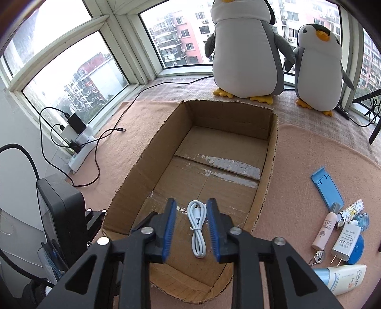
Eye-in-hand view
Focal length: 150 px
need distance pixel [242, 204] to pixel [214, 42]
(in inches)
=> Close to 14.0 inches.
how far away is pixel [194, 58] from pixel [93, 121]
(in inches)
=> ~16.9 inches
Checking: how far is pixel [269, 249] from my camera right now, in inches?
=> Pixel [269, 249] sits about 2.4 inches away.
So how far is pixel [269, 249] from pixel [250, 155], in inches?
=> Around 7.0 inches, point to point.
